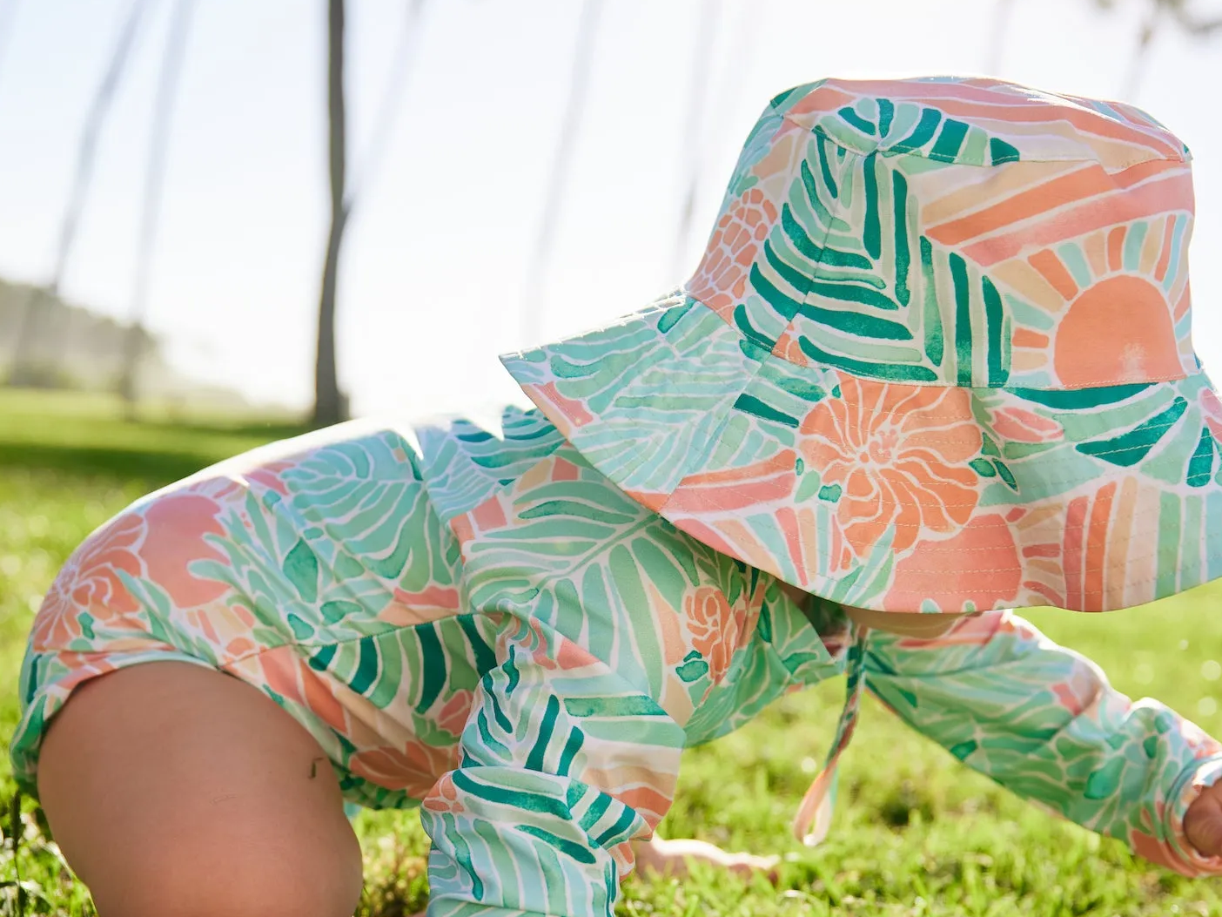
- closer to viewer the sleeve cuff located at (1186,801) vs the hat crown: hat crown
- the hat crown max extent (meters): 0.16
